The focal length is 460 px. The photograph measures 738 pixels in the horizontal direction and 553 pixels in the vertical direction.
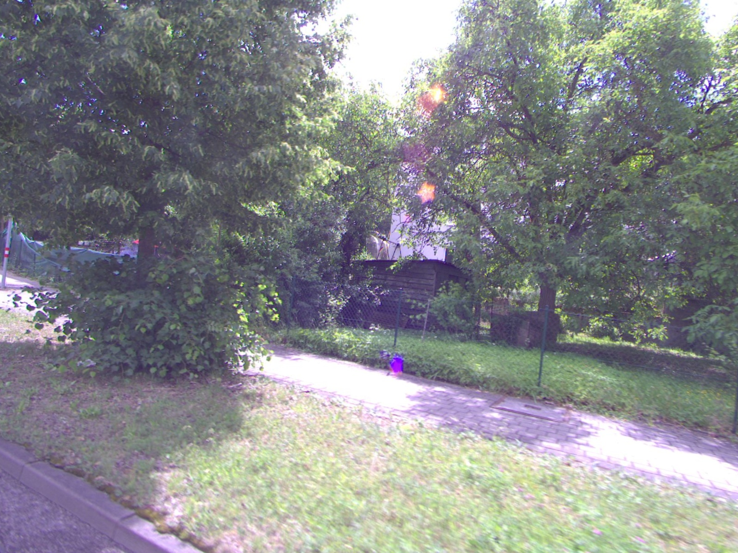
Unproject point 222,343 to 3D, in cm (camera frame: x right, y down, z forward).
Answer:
(-163, 72, 518)

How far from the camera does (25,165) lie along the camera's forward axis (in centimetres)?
448

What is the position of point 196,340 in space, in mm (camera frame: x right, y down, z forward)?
(-1851, 671, 4996)

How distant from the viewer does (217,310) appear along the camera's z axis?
18.1 feet

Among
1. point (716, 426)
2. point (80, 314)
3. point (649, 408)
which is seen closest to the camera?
point (80, 314)

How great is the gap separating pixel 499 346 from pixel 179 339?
23.7 ft

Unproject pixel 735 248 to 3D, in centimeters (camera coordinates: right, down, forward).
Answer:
(627, -46, 746)

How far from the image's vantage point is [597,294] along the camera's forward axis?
361 inches

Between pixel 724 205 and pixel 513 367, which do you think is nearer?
pixel 513 367

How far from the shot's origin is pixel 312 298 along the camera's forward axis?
1133 centimetres

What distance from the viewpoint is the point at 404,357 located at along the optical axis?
7.41 metres

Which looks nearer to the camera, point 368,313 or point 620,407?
point 620,407

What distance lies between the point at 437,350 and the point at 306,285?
443 centimetres

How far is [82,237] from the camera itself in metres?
5.30

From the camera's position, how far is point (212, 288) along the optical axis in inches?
220

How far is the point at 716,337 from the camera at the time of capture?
7.35 m

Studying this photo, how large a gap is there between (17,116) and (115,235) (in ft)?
4.37

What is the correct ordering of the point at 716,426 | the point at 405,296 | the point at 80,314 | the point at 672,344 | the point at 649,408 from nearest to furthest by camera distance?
the point at 80,314
the point at 716,426
the point at 649,408
the point at 405,296
the point at 672,344

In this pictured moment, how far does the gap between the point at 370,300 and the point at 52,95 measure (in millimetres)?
10177

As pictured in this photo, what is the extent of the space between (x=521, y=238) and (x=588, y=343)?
7889mm

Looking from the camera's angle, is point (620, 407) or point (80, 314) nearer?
point (80, 314)

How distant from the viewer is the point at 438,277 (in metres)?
15.0

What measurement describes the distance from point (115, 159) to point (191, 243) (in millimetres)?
1154
